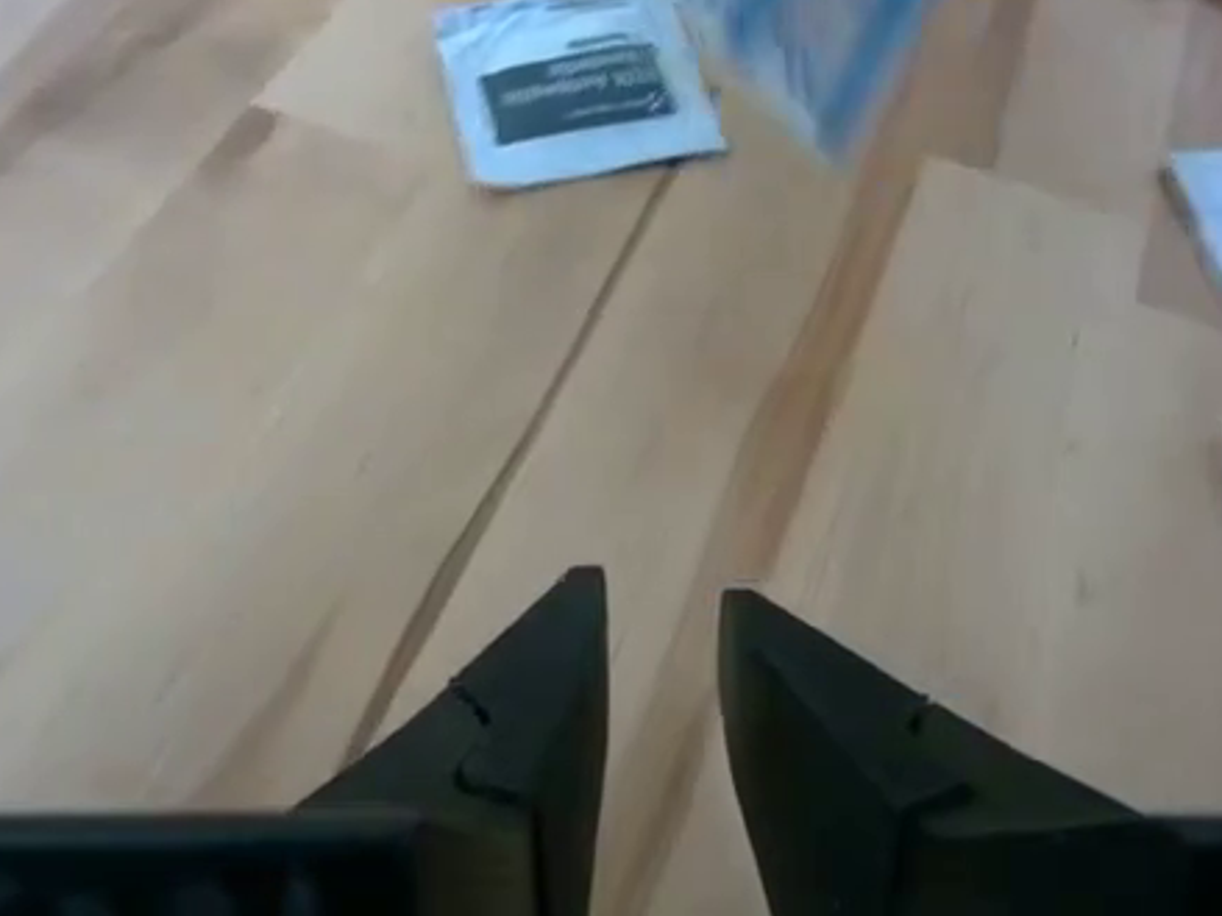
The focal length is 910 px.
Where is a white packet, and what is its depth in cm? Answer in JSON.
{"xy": [580, 101], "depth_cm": 18.3}
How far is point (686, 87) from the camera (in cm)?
18.5
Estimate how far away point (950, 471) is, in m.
0.145
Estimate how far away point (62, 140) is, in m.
0.178
